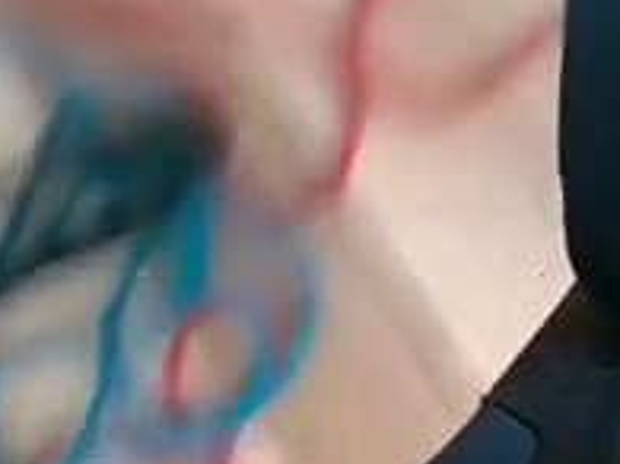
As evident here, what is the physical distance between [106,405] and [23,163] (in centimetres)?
5.0

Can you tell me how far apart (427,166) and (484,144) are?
0.037ft

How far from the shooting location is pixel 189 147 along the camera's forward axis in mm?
200

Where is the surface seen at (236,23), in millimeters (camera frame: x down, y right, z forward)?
(-37, -12, 190)

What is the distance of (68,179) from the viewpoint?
20.9cm

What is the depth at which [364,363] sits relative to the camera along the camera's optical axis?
0.206 metres

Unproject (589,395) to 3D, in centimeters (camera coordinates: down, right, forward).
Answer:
(1.2, 2.0, 7.2)

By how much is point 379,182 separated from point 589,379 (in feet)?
0.394

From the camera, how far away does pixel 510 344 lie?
0.196 m

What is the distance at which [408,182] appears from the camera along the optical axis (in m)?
0.191

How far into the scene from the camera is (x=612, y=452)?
6.5cm

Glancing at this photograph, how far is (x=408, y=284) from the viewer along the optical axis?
0.198 m

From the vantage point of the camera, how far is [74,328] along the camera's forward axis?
0.219 meters

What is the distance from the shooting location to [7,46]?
0.669 feet

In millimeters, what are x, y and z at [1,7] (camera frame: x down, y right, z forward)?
(-41, -54, 202)
